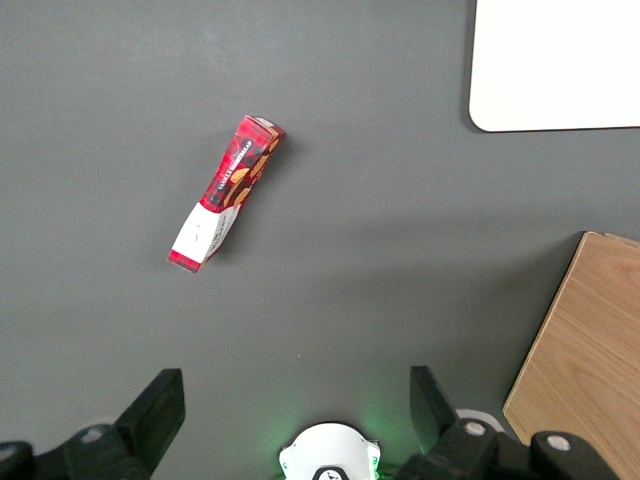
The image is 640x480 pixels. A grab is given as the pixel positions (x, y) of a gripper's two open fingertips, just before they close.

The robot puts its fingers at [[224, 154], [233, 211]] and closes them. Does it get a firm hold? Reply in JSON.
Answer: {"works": false, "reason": "too_narrow"}

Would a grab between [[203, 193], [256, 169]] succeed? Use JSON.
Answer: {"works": false, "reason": "too_narrow"}

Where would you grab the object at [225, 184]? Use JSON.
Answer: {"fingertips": [[201, 168], [241, 223]]}

